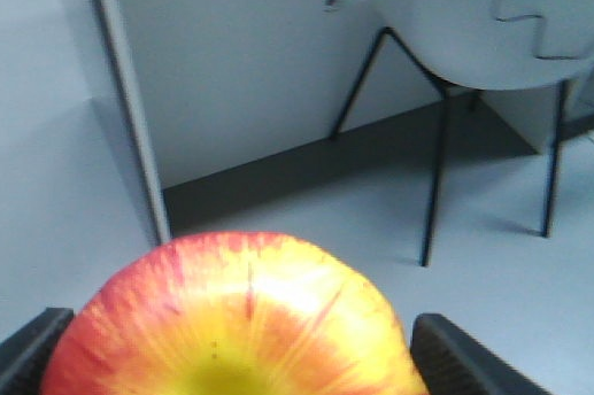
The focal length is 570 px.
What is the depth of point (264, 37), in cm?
137.2
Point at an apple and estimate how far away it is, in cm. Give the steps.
Position in the image: (237, 377)
Edge pixels: (46, 368), (415, 368)
Apparent size = 415 - 46 = 369 px
Real size ≈ 6.5 cm
Depth = focal length · real size / apparent size = 570 · 6.5 / 369 = 10.0 cm
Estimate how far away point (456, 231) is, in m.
1.547
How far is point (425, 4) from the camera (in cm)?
107.8
